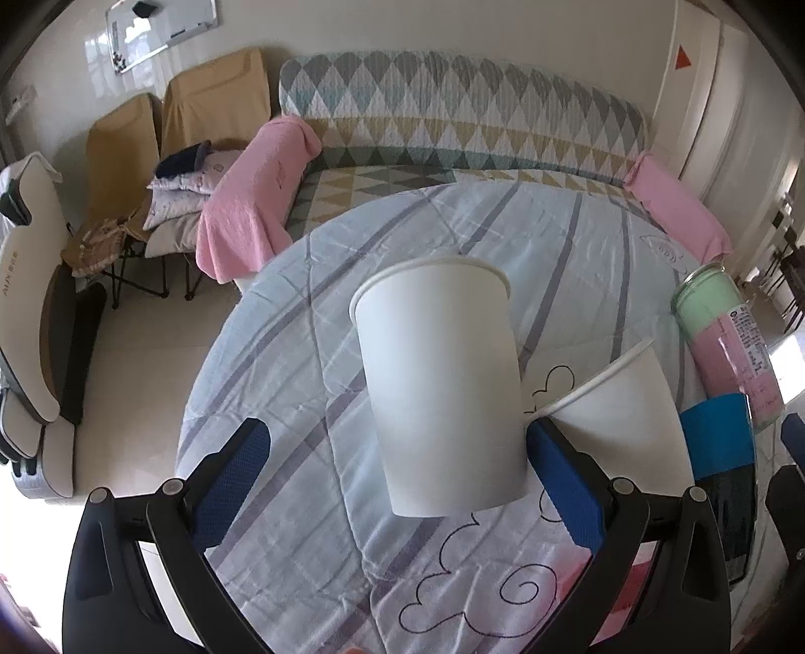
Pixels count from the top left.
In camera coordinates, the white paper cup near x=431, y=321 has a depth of 10.4 centimeters.
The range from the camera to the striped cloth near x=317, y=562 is 10.6 centimeters.
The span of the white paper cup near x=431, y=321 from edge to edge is 5.7 centimeters.
